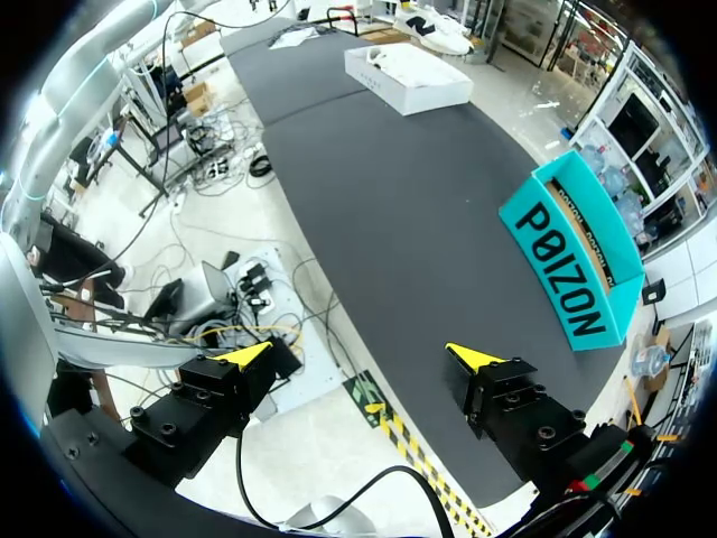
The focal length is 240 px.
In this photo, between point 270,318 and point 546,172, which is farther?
point 270,318

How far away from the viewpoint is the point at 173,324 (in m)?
0.833

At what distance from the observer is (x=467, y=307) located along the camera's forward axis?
0.421m

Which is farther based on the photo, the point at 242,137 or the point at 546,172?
the point at 242,137

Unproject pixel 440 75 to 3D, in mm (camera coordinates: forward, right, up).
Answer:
(531, 249, 584)

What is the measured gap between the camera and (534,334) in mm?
395

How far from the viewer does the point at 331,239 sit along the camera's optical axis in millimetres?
472

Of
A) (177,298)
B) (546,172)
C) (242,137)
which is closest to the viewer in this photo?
(546,172)

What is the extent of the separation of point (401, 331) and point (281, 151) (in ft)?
1.726

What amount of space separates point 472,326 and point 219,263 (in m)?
1.396

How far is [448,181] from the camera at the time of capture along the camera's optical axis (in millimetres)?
512

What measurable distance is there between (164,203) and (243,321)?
55.49 inches

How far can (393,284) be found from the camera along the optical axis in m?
0.440

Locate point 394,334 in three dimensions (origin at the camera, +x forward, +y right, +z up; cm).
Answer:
(41.2, 6.2, -12.6)

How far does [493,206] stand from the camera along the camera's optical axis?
489 mm

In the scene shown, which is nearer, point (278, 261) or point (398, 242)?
point (398, 242)

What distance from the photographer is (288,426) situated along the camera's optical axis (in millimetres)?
989

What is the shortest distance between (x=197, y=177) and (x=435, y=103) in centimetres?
180.4

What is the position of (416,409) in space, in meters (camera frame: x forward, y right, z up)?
(0.367, 0.102, -0.266)

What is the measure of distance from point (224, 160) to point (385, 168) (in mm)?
1589

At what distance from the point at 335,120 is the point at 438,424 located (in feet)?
2.563

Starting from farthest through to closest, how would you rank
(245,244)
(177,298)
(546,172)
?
1. (245,244)
2. (177,298)
3. (546,172)

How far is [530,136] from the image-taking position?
1620mm
